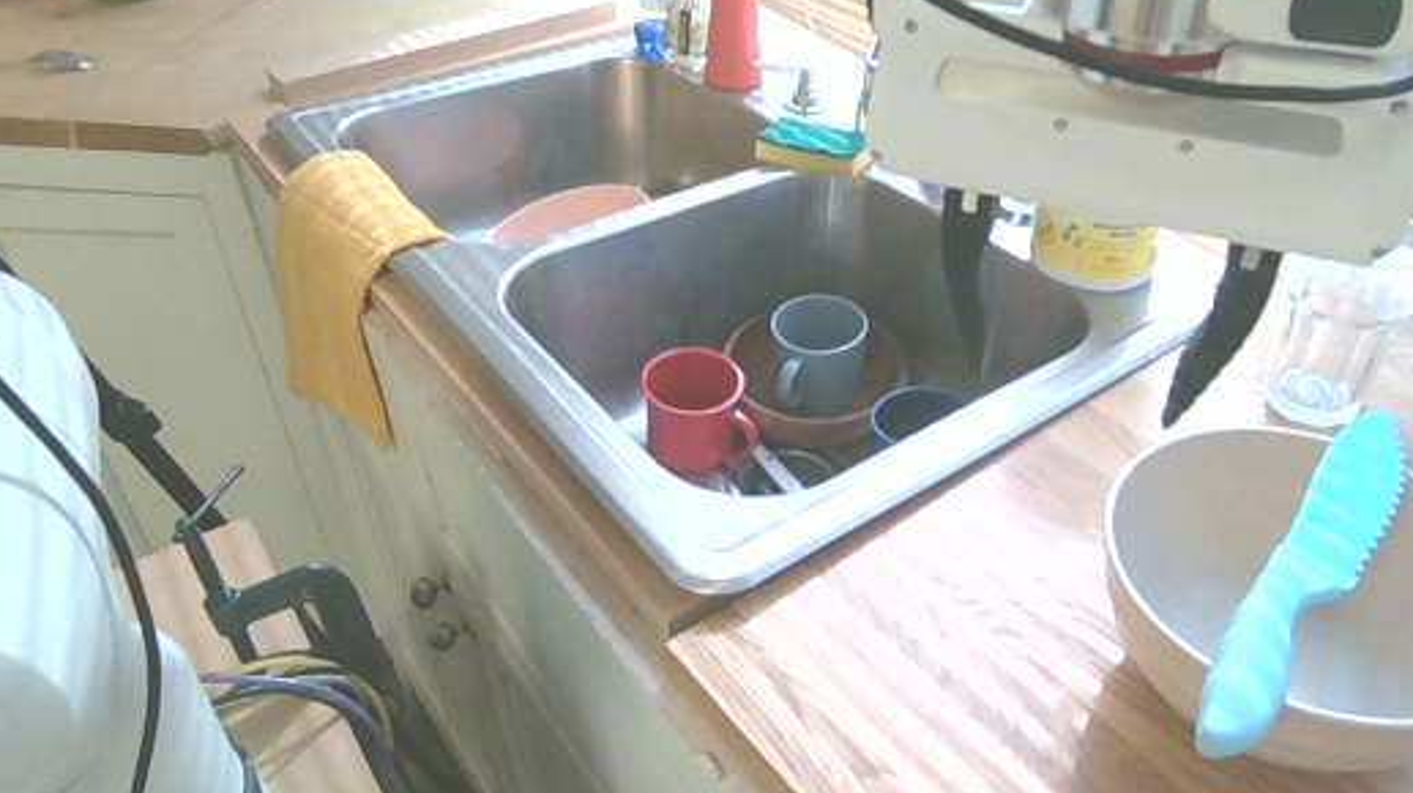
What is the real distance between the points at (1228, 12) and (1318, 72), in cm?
3.7
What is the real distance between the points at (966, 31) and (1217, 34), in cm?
9.0
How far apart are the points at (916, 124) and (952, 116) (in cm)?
1.5
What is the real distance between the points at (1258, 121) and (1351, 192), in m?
0.039
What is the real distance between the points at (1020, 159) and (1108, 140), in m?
0.033
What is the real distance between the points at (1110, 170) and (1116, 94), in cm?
2.8
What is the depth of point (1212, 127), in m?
0.370
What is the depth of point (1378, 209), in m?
0.360
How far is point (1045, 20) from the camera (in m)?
0.376
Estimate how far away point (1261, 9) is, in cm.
32.6
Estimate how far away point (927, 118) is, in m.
0.415
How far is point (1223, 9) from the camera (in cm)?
32.8
